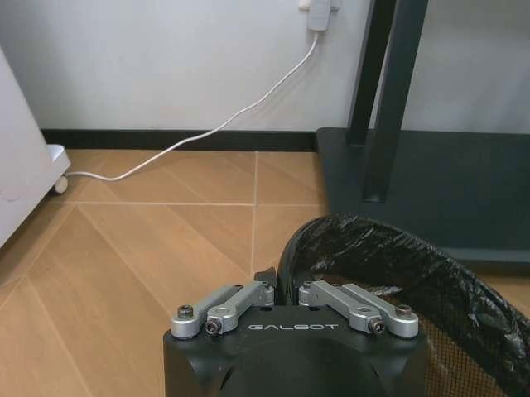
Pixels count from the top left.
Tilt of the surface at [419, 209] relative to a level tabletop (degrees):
1°
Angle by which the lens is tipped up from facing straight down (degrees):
52°
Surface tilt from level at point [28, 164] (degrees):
89°
